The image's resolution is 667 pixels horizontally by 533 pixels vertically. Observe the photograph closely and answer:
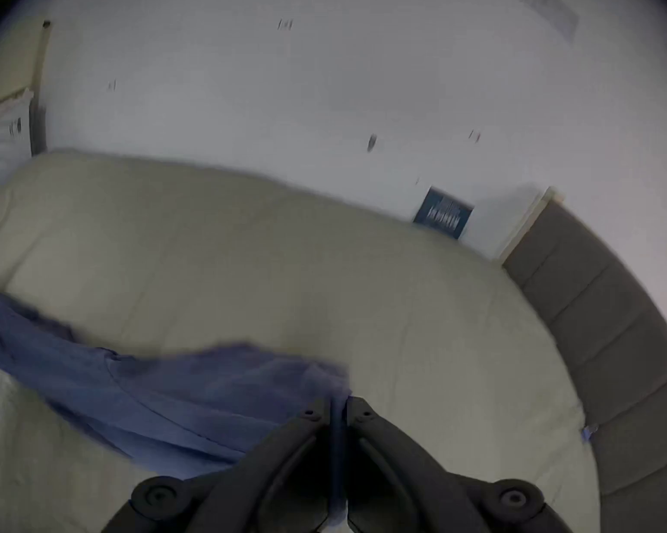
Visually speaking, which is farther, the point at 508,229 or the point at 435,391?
the point at 508,229

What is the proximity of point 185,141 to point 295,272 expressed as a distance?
66.5 cm

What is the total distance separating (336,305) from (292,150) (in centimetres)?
54.4

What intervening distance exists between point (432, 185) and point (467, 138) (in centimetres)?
18.4

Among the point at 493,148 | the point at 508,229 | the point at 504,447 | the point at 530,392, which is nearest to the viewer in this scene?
the point at 504,447

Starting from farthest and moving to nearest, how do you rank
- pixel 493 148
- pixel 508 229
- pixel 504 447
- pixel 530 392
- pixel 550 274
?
pixel 508 229
pixel 493 148
pixel 550 274
pixel 530 392
pixel 504 447

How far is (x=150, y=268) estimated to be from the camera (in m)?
0.256

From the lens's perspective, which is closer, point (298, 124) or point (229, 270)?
point (229, 270)

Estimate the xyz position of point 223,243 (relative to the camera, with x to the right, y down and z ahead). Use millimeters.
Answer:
(-156, -35, 328)

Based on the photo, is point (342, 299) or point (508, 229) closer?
point (342, 299)

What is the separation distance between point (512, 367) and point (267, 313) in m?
0.376

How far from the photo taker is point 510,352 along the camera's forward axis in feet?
1.064

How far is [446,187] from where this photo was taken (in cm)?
69.0

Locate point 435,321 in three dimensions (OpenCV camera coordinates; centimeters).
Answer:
(15.0, 7.9, 33.2)

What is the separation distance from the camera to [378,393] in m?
0.225

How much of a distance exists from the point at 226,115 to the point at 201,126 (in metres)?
0.094

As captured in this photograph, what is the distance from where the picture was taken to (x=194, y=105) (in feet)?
1.851

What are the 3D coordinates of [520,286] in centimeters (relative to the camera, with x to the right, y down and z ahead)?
(55.3, 4.5, 58.6)

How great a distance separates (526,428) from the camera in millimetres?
218

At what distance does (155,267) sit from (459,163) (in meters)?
0.774

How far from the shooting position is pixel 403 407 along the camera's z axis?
21.9 cm

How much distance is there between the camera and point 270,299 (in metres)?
0.278

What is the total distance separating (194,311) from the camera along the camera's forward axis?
0.767ft
